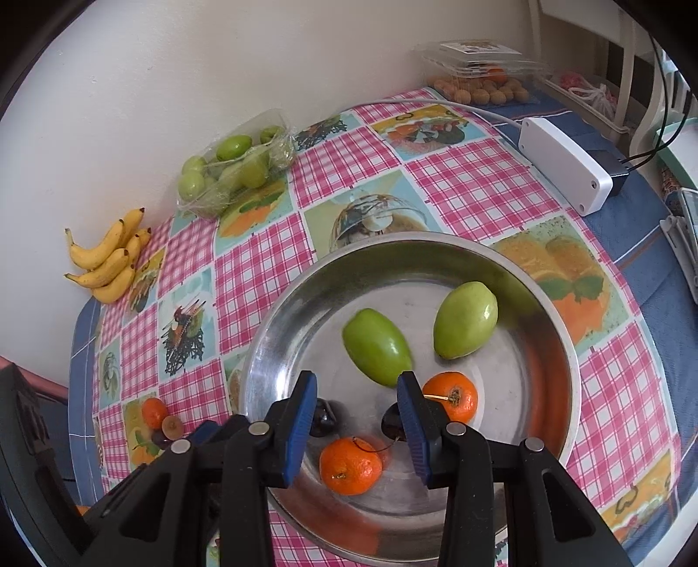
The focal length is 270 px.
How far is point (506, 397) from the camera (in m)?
0.157
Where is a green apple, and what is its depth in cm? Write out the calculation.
Location: (374, 343)
Endpoints: (357, 367), (397, 328)
Size in pixels = sqrt((397 - 357)^2 + (367 - 328)^2) = 56 px
Real size ≈ 3.6 cm
Depth = focal length * real size / size in pixels = 270 * 3.6 / 56 = 17.4 cm
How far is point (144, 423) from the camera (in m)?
0.250
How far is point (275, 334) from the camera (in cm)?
20.2
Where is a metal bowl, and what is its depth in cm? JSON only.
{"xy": [524, 374], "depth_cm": 15.6}
